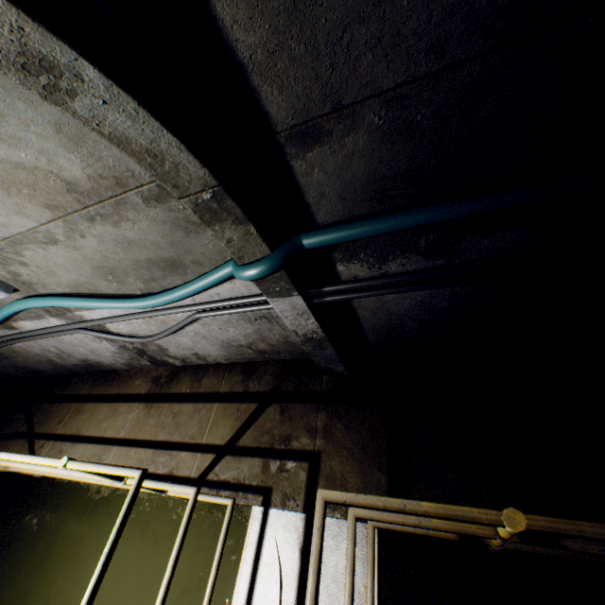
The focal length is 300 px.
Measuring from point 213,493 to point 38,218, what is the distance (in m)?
2.61

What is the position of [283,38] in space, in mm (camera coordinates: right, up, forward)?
(-67, 914, 1047)

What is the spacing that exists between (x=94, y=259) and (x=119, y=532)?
6.29ft

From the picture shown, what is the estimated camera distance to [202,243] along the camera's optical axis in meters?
2.13

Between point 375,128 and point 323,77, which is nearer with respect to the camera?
point 323,77

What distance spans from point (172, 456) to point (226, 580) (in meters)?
1.41

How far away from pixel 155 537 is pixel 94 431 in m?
1.51

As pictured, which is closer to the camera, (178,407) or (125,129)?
(125,129)

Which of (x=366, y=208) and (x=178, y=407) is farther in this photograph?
(x=178, y=407)

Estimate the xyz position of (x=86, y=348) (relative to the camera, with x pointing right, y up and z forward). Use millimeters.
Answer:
(-2884, -612, 4039)

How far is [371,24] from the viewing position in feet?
3.30

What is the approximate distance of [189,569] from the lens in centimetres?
335

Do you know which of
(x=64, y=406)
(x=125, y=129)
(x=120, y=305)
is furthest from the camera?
(x=64, y=406)

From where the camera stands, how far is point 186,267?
7.82 ft

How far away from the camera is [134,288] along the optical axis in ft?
8.96

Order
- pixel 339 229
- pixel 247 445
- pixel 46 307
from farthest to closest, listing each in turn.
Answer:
1. pixel 46 307
2. pixel 247 445
3. pixel 339 229

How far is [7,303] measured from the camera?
3.32m

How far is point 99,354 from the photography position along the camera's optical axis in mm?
4129

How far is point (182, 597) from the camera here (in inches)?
126

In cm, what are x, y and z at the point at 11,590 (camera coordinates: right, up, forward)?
(-385, -381, 400)

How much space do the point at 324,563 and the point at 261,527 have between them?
576 mm

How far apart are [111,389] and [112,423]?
1.93 feet

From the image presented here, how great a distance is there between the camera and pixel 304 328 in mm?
2451
